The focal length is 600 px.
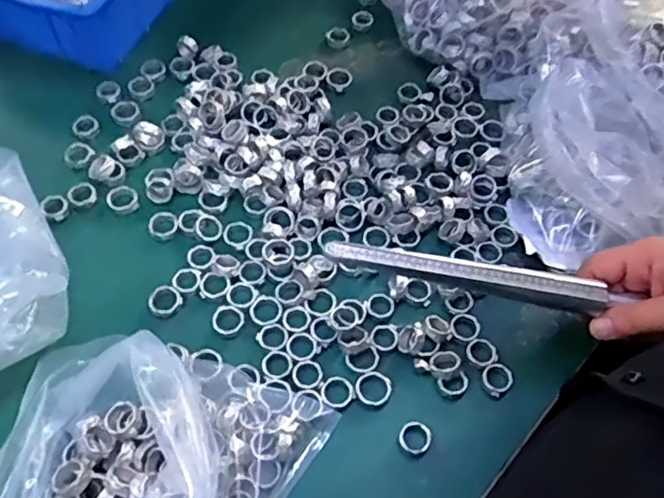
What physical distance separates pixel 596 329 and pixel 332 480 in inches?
7.68

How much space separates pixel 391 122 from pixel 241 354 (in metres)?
0.243

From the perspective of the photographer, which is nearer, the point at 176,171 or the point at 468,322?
the point at 468,322

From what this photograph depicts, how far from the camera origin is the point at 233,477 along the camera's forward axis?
13.84 inches

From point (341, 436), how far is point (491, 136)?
309mm

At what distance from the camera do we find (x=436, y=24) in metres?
0.561

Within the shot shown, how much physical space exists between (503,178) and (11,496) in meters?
0.409

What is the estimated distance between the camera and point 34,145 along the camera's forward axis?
1.752 ft

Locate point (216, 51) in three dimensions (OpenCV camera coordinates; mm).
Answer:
(-105, -178, 567)

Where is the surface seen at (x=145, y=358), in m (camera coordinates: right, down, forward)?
(-0.108, 0.064, 0.348)

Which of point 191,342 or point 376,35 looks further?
point 376,35

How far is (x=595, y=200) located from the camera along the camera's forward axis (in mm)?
429

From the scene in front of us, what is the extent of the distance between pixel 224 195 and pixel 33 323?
167 mm

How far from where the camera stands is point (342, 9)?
0.611 metres

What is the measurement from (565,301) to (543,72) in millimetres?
238

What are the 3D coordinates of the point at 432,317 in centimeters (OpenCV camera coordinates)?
(7.2, 5.0, 42.7)

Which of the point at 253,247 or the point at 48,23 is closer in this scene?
the point at 253,247

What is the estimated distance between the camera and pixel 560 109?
1.517 feet

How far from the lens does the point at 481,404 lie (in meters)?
0.396

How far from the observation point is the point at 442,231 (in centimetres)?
47.2

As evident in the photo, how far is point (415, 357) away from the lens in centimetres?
41.1

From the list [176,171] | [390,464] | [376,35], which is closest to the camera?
[390,464]

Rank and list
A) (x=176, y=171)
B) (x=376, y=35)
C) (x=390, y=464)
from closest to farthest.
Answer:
1. (x=390, y=464)
2. (x=176, y=171)
3. (x=376, y=35)
